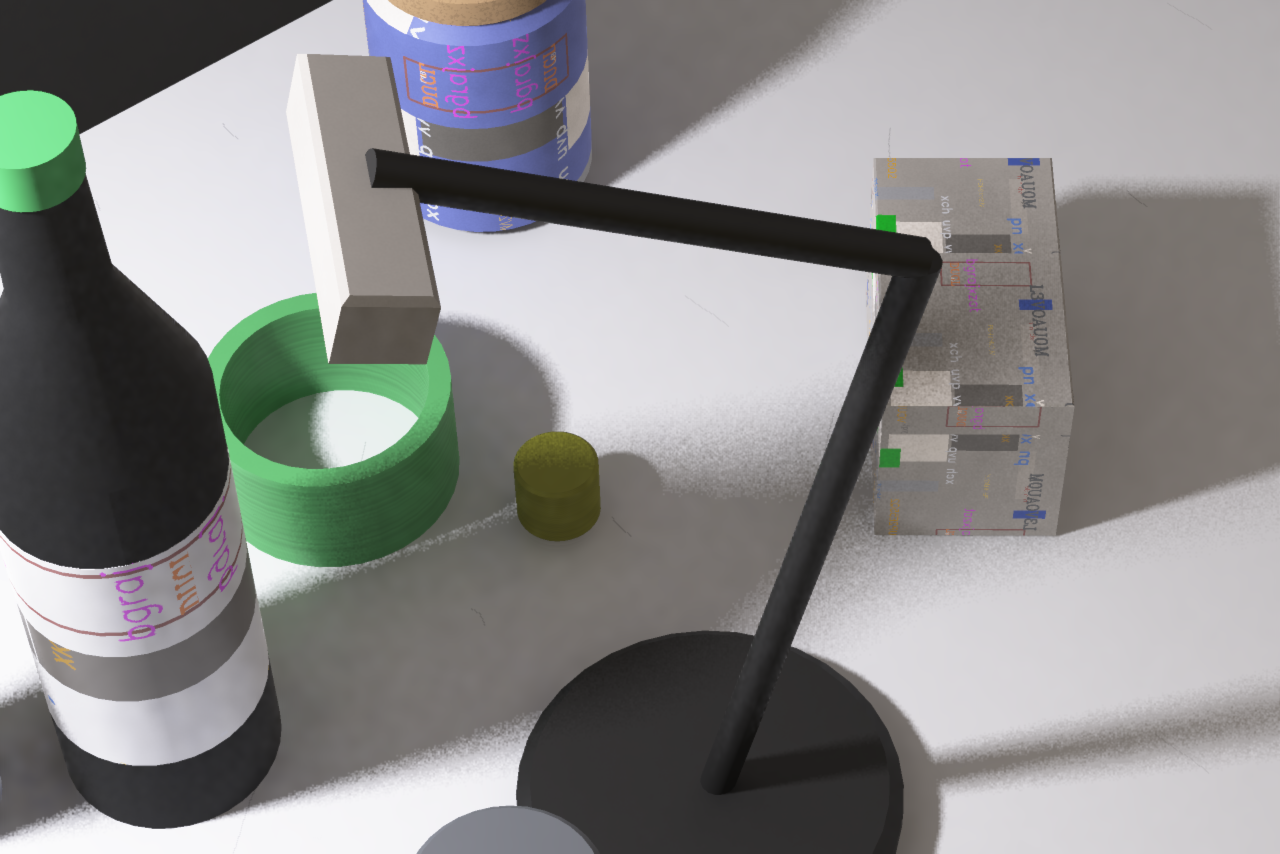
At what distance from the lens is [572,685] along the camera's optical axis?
3.466 feet

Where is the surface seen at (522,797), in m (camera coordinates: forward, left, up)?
(1.030, 0.040, -0.125)

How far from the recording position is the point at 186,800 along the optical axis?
1.03 m

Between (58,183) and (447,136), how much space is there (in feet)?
1.14

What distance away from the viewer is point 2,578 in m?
1.11

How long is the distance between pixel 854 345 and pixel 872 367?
306 millimetres

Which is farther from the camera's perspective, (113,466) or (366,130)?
(113,466)

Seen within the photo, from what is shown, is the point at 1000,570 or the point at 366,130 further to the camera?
the point at 1000,570

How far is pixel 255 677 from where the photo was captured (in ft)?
3.34

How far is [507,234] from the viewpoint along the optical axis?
1.21 m

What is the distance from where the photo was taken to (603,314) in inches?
46.66

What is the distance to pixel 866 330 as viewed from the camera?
1.18 meters

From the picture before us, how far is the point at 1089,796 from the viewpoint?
41.09 inches

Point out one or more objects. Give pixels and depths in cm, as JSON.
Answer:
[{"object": "bottle", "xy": [120, 508], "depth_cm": 90.5}]

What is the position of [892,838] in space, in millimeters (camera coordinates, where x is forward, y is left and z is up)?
(1018, -84, -137)

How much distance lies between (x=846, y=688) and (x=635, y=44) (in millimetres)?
346

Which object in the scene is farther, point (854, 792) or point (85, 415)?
point (854, 792)

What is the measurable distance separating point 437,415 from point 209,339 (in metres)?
0.13
